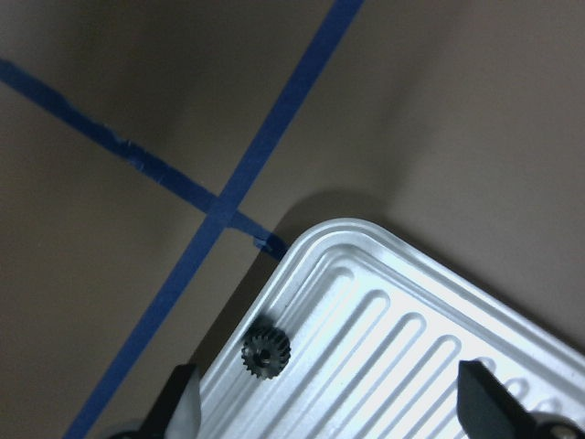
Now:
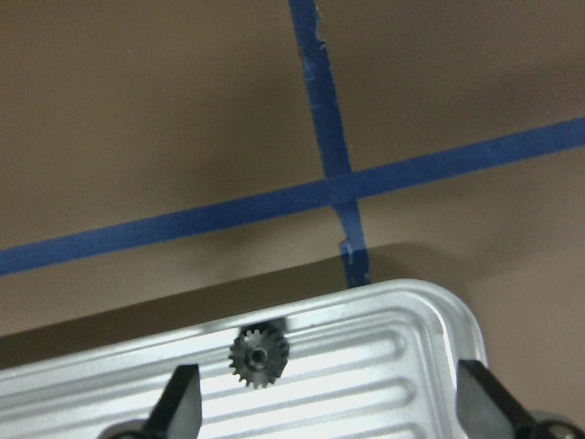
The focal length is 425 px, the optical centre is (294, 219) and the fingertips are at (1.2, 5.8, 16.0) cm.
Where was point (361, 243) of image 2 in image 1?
[266, 232]
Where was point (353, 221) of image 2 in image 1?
[248, 224]
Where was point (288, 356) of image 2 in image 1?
[288, 337]
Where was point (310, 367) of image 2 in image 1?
[307, 334]
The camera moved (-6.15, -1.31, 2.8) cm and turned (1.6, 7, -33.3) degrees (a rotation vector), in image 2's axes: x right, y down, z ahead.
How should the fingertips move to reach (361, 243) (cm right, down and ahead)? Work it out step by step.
Same point in image 1: (266, 232)
Lens distortion: small
With the camera's turn undone = (266, 232) rotated by (-1.6, -7, 33.3) degrees = (210, 211)
Shift in x = 210 - 361 = -151 px
Pixels from centre = 210 - 294 = -84 px
Depth = (focal length · move right - pixels from centre · move ahead) / shift = (425 · (-6.15) - (-84) · 2.8) / (-151) = (-2613.75 - (-235.2)) / (-151) = -2378.55 / (-151) = 15.8 cm
Right of the camera = (x - centre x) · depth / focal length = (361 - 294) · 15.8 / 425 = 2.5 cm
Down from the camera = (y - centre y) · depth / focal length = (243 - 219) · 15.8 / 425 = 0.9 cm
Offset = (right, down, depth) - fingertips = (2.5, 0.9, 15.8) - (1.2, 5.8, 16.0) = (1.3, -4.9, -0.2) cm
Between the fingers? no
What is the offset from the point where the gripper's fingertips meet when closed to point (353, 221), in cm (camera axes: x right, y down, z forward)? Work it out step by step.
Same point in image 1: (248, 224)
Lens distortion: small
With the camera's turn undone = (248, 224) rotated by (-1.6, -7, 33.3) degrees = (199, 194)
Shift in x = 199 - 353 = -154 px
Pixels from centre = 199 - 294 = -95 px
Depth = (focal length · move right - pixels from centre · move ahead) / shift = (425 · (-6.15) - (-95) · 2.8) / (-154) = (-2613.75 - (-266)) / (-154) = -2347.75 / (-154) = 15.2 cm
Right of the camera = (x - centre x) · depth / focal length = (353 - 294) · 15.2 / 425 = 2.1 cm
Down from the camera = (y - centre y) · depth / focal length = (221 - 219) · 15.2 / 425 = 0.1 cm
Offset = (right, down, depth) - fingertips = (2.1, 0.1, 15.2) - (1.2, 5.8, 16.0) = (0.9, -5.7, -0.8) cm
Between the fingers? no
